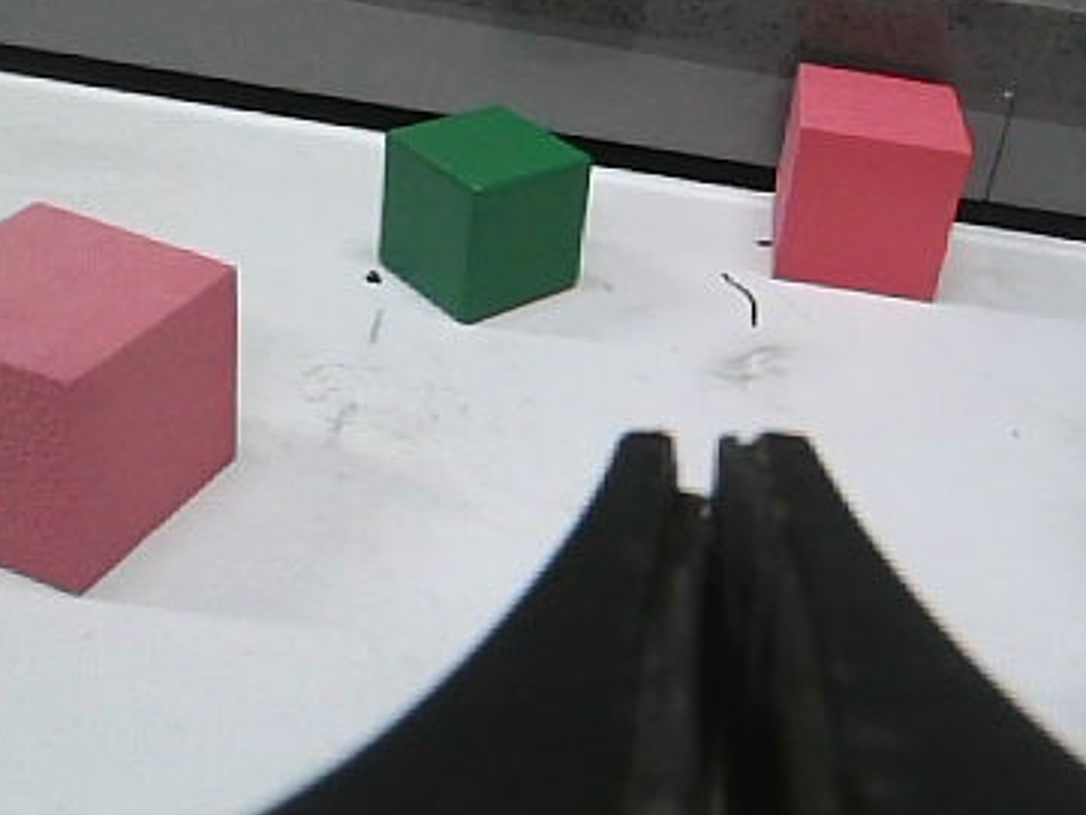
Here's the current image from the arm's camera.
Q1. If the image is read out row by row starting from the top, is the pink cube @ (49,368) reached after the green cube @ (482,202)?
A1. yes

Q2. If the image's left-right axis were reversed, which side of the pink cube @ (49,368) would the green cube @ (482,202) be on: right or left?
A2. left

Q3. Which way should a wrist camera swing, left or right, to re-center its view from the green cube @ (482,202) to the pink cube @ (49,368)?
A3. left

